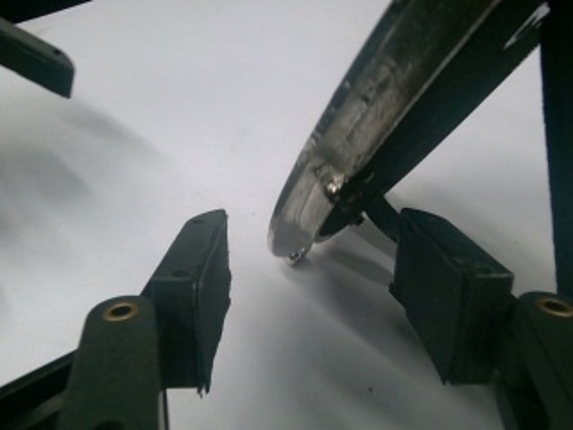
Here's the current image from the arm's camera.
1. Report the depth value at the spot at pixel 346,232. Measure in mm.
183 mm
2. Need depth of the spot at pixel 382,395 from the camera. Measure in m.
0.133 m
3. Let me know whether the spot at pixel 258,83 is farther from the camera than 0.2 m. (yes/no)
Yes
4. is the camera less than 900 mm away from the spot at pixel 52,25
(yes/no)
Yes
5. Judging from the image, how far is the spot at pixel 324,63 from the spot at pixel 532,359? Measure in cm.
27.4 cm
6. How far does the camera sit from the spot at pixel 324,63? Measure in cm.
29.8 cm
